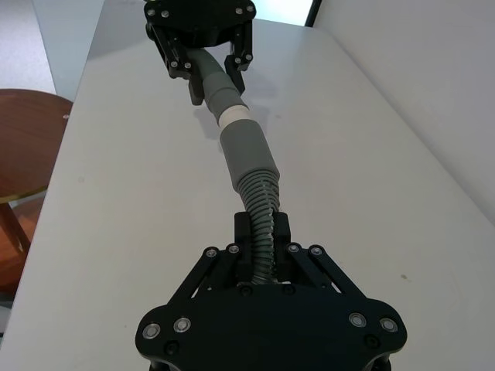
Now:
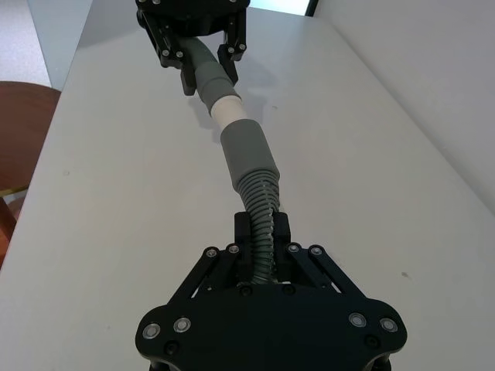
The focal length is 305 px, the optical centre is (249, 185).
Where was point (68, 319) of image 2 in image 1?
[86, 319]
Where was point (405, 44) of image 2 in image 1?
[402, 56]
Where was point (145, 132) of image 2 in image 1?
[154, 140]
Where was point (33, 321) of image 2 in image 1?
[54, 320]
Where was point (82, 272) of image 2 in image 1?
[98, 274]
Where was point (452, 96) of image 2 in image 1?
[448, 106]
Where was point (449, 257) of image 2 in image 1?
[446, 262]
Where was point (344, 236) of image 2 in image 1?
[346, 241]
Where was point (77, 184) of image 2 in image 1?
[90, 190]
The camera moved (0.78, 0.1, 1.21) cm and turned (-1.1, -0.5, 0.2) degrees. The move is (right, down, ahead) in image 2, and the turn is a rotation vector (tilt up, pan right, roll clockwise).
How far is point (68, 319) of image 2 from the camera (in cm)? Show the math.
Match in image 1: (86, 319)
Lens distortion: small
Without the rotation = (86, 319) rotated by (1.1, 0.5, -0.2) degrees = (91, 312)
Parallax in x = 91 − 68 = 23 px
Pixels from centre = 91 − 249 = -158 px
Depth = (focal length × move right − pixels from centre × move ahead) ÷ parallax = (305 × 0.78 − (-158) × 1.21) ÷ 23 = (237.9 − (-191.18)) ÷ 23 = 429.08 ÷ 23 = 18.7 cm
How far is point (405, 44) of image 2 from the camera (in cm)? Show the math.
Match in image 1: (402, 56)
Lens distortion: small
Without the rotation = (402, 56) rotated by (1.1, 0.5, -0.2) degrees = (406, 48)
Parallax in y = 48 − 44 = 4 px, too small to triangulate
Depth ≈ 49.8 cm
